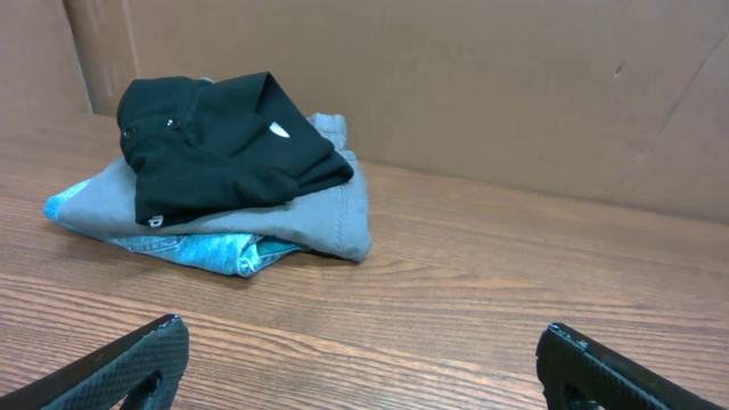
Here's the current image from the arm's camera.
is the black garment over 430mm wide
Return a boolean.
False
